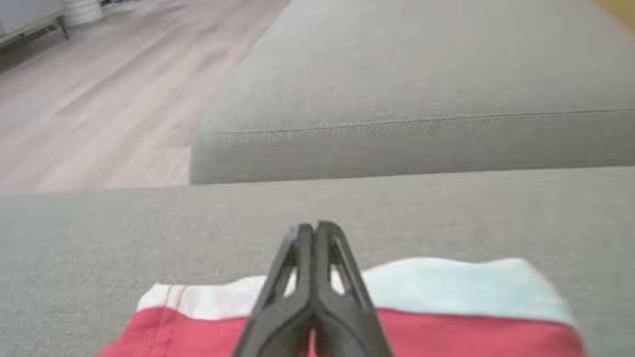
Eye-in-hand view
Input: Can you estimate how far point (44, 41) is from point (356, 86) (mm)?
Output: Close to 2917 mm.
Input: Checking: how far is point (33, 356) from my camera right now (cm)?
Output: About 20.3 cm.
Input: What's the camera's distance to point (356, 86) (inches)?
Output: Roughly 19.9 in.
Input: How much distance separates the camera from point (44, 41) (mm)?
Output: It's 2758 mm away.
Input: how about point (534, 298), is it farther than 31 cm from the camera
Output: nope
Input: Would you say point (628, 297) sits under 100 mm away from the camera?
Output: nope
